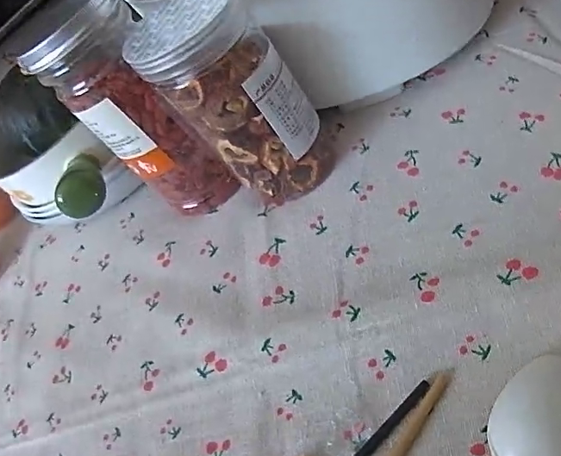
**Please verify whether the lens is less than 56 cm from the surface at (68,123).**
Yes.

**What depth does the camera see the surface at (557,209) at? Answer in cm. Use a full sentence.**
From the lens, the surface at (557,209) is about 22.2 cm away.

**I want the one farther from the camera, the surface at (416,89) or the surface at (379,267). Use a full sentence.**
Between the surface at (379,267) and the surface at (416,89), the one that lies farther from the camera is the surface at (416,89).

**quick q: the surface at (195,425) under 11 cm from the cam?**
No.

